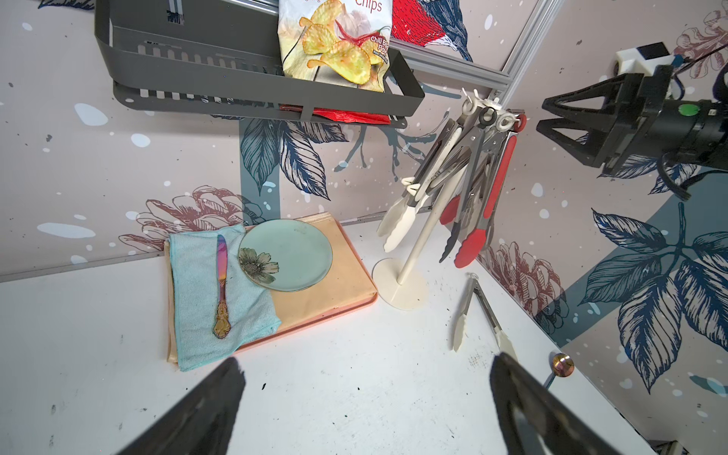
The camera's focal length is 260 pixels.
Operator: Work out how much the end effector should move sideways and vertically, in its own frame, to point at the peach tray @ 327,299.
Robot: Left by 7.0 centimetres / down by 27.9 centimetres.
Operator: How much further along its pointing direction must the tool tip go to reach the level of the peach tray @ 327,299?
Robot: Around 33.7 centimetres.
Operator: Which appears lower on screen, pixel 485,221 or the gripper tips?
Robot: The gripper tips.
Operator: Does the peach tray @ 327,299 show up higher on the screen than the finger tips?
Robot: Yes.
